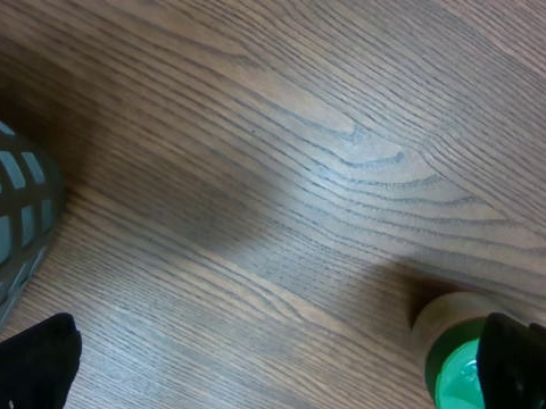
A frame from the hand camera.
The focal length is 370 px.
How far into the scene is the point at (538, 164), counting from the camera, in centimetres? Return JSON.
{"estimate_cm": 26.3}
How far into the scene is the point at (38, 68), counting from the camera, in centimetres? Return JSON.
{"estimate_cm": 21.8}
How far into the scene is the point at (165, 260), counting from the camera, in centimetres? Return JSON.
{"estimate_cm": 24.7}
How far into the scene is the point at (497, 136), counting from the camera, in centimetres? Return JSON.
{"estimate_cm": 25.6}
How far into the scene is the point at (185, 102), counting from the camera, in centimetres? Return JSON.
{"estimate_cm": 23.1}
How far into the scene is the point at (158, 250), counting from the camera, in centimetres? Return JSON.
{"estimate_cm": 24.6}
